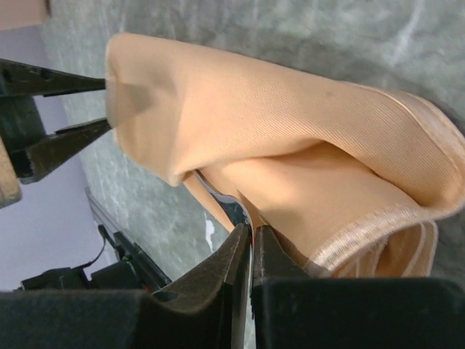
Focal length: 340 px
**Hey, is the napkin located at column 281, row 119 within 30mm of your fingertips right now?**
no

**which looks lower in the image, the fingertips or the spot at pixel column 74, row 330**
the spot at pixel column 74, row 330

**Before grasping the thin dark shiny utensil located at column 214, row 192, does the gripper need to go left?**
yes

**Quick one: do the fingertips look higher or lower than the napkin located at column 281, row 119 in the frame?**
lower

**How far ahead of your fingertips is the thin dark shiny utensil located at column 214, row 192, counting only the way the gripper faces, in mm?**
41mm

